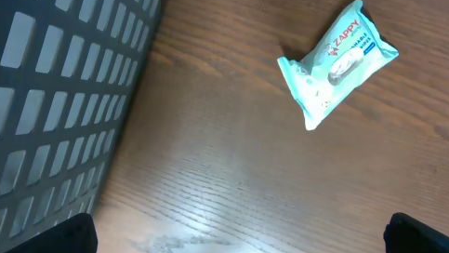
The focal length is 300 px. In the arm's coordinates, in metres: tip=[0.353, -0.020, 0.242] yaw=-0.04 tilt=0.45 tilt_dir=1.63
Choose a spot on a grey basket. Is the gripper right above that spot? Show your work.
Grey basket: pixel (47, 18)
Going straight down, the gripper lands at: (247, 152)
Gap right in the picture ≈ -0.103 m
Gap up in the picture ≈ 0.089 m
Picture right, in the arm's axes = (cos(yaw), sin(yaw)) = (cos(-0.04), sin(-0.04)) = (0.999, -0.040)
Picture up, in the arm's axes = (-sin(yaw), cos(yaw)) = (0.040, 0.999)
Move = gap right × picture right + gap up × picture up = -0.103 × (0.999, -0.040) + 0.089 × (0.040, 0.999) = (-0.099, 0.093) m
Goal = tip + move = (0.353, -0.020) + (-0.099, 0.093) = (0.254, 0.073) m
Distance to move = √((-0.099)² + 0.093²) = 0.136 m
Lined up (within 0.02 m)? 0.136 ≥ 0.02, so no
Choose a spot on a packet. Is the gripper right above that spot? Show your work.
Packet: pixel (351, 53)
Going straight down, the gripper lands at: (247, 152)
Gap right in the picture ≈ 0.102 m
Gap up in the picture ≈ 0.103 m
Picture right, in the arm's axes = (cos(yaw), sin(yaw)) = (cos(-0.04), sin(-0.04)) = (0.999, -0.040)
Picture up, in the arm's axes = (-sin(yaw), cos(yaw)) = (0.040, 0.999)
Move = gap right × picture right + gap up × picture up = 0.102 × (0.999, -0.040) + 0.103 × (0.040, 0.999) = (0.106, 0.099) m
Goal = tip + move = (0.353, -0.020) + (0.106, 0.099) = (0.459, 0.079) m
Distance to move = √(0.106² + 0.099²) = 0.145 m
Lined up (within 0.02 m)? 0.145 ≥ 0.02, so no
